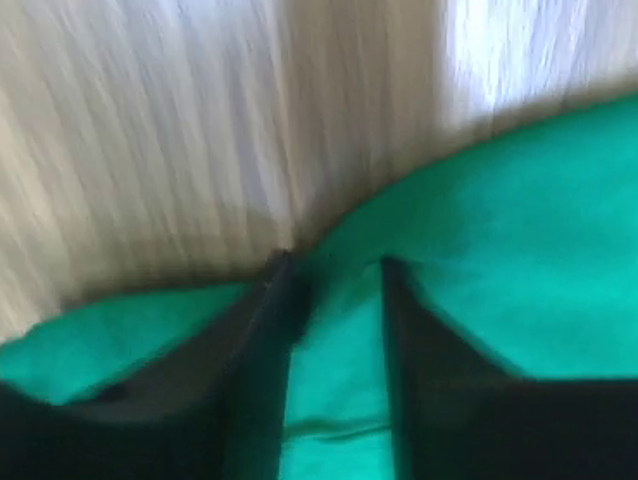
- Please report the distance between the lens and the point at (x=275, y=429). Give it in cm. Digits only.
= 12.3
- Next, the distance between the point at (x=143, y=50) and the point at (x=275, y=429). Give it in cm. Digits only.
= 7.3
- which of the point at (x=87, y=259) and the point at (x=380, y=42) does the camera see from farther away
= point at (x=87, y=259)
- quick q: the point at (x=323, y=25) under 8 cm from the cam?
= Nope
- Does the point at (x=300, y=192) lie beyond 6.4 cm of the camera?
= Yep
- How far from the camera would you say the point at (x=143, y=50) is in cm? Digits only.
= 12.7
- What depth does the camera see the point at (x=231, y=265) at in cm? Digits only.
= 16.0
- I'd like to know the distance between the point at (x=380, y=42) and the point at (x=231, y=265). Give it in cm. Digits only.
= 6.5
